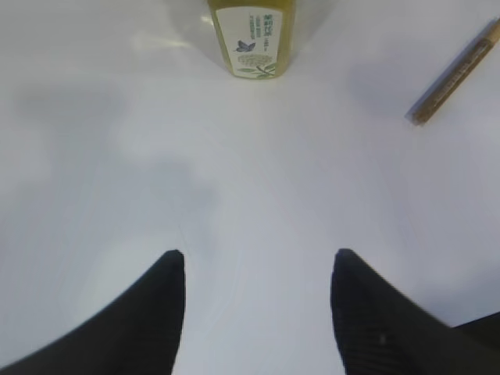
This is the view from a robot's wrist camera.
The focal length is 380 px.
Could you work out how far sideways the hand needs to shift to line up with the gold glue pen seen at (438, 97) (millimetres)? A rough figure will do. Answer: right: 165
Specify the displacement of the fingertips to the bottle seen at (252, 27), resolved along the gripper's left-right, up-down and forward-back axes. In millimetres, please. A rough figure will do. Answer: left: 2, up: 72, forward: 181
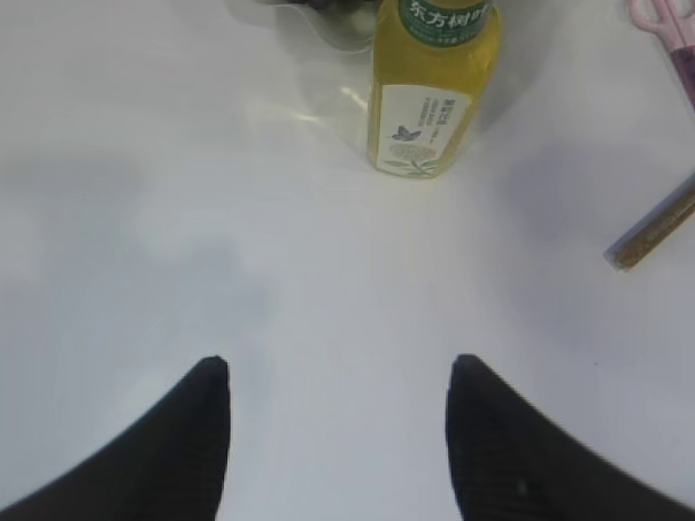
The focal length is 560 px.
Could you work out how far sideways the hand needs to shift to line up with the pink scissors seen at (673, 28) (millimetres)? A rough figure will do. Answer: right: 239
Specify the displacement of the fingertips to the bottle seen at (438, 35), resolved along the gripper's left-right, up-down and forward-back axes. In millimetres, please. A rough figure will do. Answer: right: 43, up: 70, forward: 155
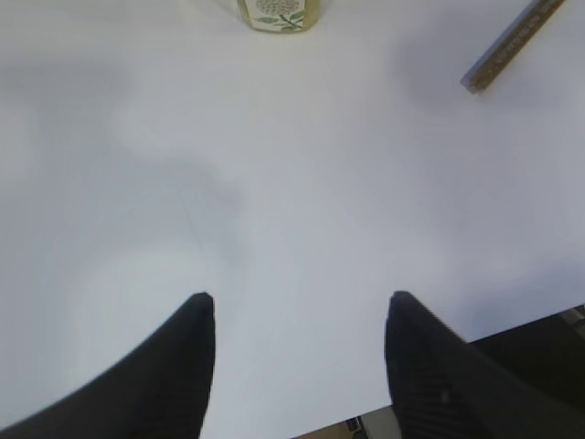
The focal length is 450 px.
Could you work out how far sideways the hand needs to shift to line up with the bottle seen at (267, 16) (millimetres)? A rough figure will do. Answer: left: 21
